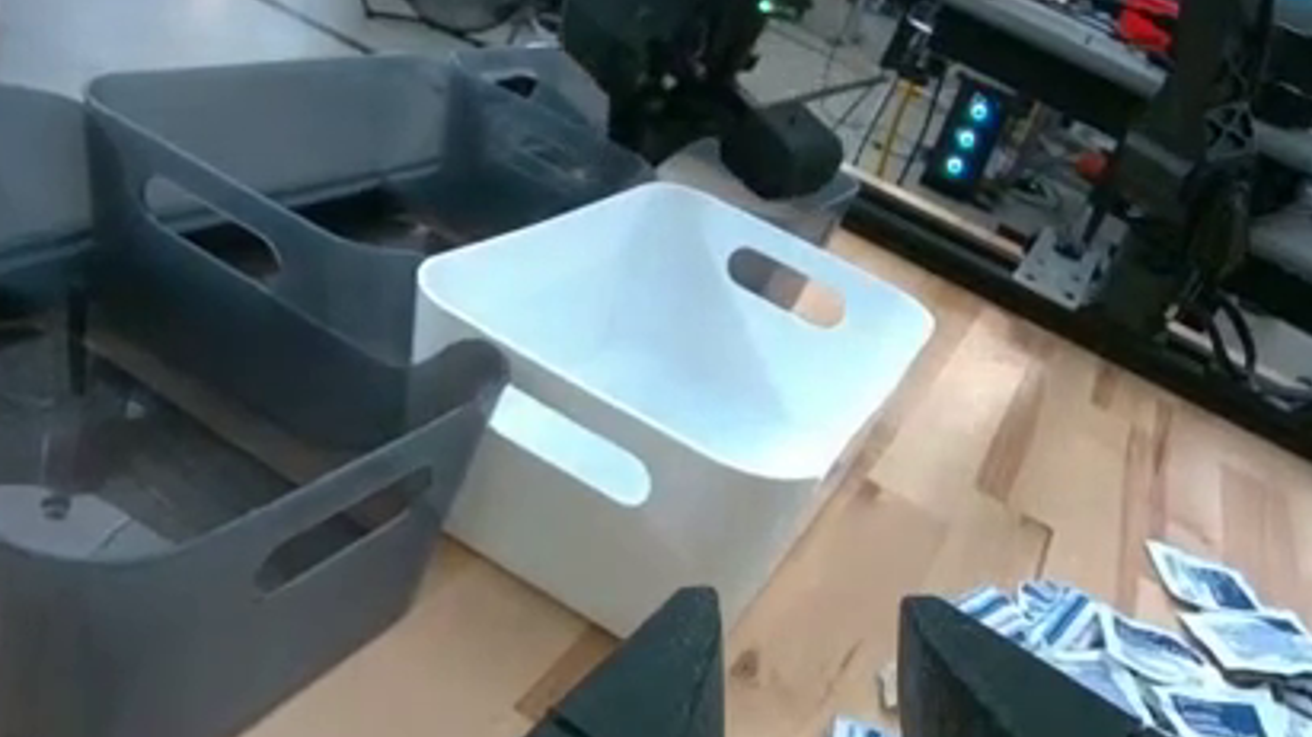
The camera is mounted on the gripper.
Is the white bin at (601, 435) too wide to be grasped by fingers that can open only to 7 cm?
Yes.
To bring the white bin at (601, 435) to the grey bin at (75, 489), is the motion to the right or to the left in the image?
Left.
